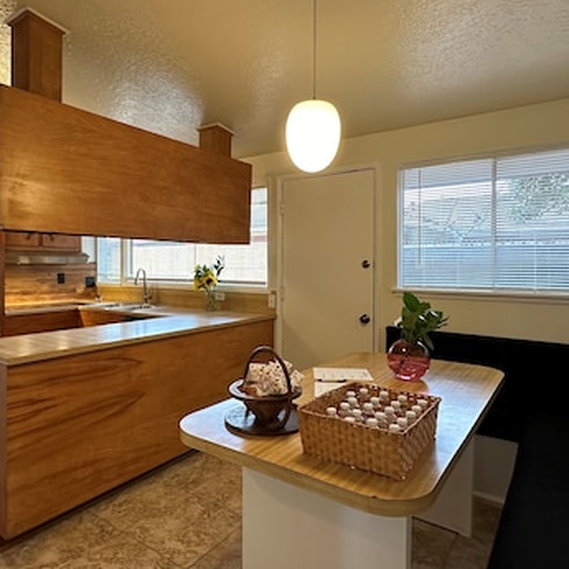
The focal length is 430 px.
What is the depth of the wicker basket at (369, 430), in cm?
114.2
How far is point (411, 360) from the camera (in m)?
2.00
